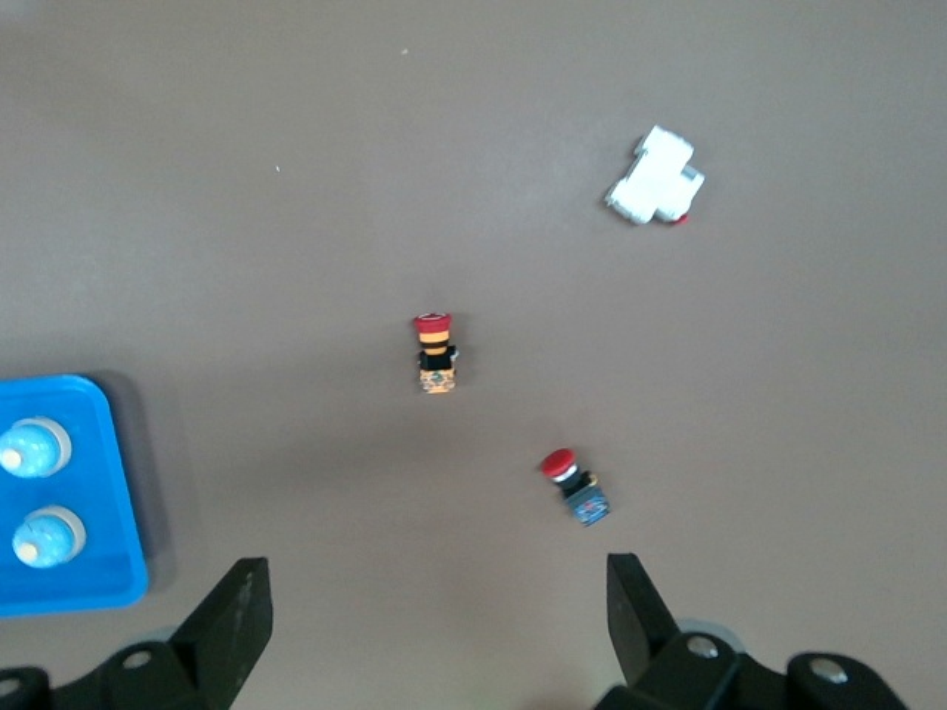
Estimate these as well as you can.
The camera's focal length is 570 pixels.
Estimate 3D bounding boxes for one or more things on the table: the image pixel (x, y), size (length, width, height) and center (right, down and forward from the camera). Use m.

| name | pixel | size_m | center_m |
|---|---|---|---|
| toy figure | [437, 357] | [0.077, 0.037, 0.030] | [-0.035, -0.003, 0.582] |
| toy figure | [580, 490] | [0.082, 0.039, 0.032] | [0.108, 0.136, 0.601] |

